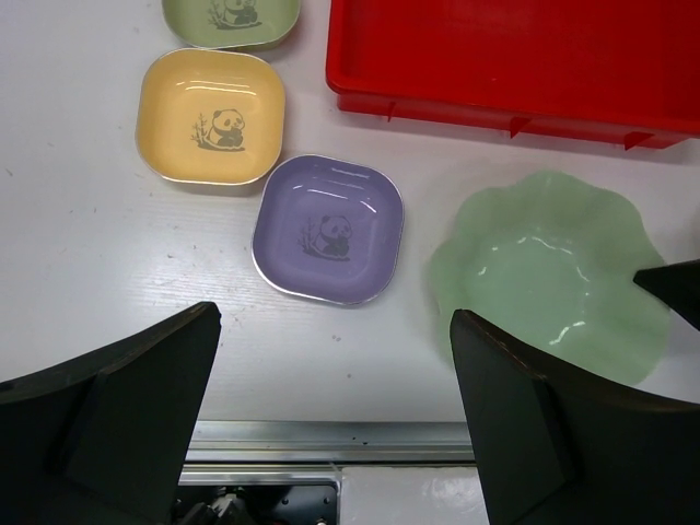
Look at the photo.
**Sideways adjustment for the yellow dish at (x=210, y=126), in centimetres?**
Looks like 14.7 cm left.

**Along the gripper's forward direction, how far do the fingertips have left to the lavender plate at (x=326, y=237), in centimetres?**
Close to 23.4 cm.

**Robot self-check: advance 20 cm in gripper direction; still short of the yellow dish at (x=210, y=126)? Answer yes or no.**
Yes.

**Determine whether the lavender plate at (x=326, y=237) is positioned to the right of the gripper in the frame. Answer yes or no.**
No.

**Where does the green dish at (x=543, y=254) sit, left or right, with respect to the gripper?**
Looks like right.

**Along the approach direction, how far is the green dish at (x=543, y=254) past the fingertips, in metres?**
About 0.239 m, forward only.

